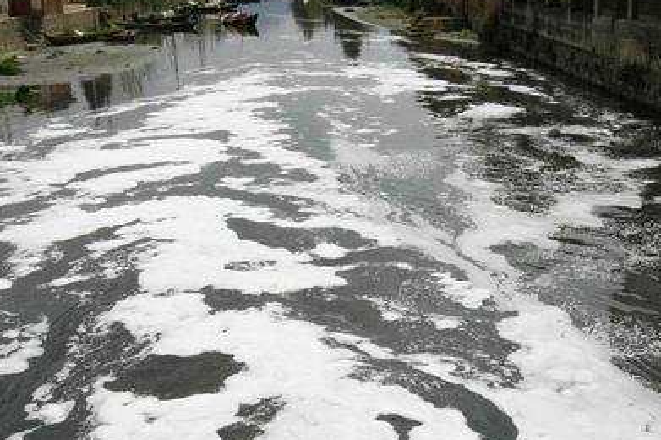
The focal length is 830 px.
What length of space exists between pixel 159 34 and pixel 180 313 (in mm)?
45204

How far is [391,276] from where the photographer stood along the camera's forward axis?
364 inches

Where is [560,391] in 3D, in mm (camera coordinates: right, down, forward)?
(1861, 1389, 6733)

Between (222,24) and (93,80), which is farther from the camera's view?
(222,24)

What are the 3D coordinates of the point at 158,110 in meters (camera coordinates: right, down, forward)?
(-4.47, -2.82, 21.52)

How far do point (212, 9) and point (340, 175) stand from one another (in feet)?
212

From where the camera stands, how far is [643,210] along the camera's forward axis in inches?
464

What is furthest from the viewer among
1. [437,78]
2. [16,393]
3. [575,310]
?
[437,78]

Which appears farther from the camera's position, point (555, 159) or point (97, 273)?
point (555, 159)

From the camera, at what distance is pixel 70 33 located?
4255 cm

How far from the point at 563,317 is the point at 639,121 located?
1197 cm

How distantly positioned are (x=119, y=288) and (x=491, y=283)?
13.3 ft

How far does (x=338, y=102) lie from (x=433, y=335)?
15.0 m

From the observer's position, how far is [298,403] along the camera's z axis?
662 centimetres

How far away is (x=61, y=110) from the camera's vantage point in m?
22.1

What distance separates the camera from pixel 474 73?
92.8 feet

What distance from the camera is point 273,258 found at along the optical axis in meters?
9.96

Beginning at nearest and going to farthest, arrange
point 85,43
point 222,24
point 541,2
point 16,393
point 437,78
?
1. point 16,393
2. point 437,78
3. point 541,2
4. point 85,43
5. point 222,24

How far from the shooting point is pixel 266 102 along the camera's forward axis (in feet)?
73.2

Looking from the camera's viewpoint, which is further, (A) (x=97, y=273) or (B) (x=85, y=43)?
(B) (x=85, y=43)

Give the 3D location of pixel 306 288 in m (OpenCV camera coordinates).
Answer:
(-0.26, 0.74, 9.00)

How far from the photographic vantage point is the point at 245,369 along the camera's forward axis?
7215 mm

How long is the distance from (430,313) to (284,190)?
205 inches
